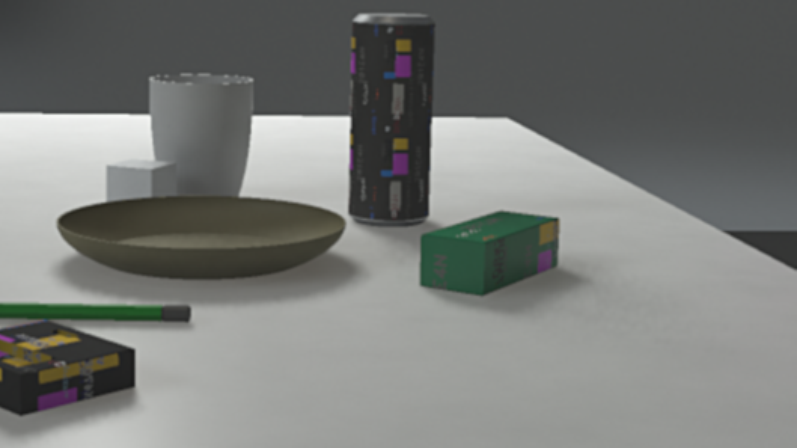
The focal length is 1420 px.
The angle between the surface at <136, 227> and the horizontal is 33 degrees.
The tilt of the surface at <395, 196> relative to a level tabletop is 90 degrees.
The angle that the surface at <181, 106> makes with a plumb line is 1 degree.
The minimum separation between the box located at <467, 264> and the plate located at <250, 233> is 0.054 metres.
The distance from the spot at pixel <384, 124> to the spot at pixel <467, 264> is 0.188 metres.
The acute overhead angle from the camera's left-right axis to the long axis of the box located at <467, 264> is 59 degrees.
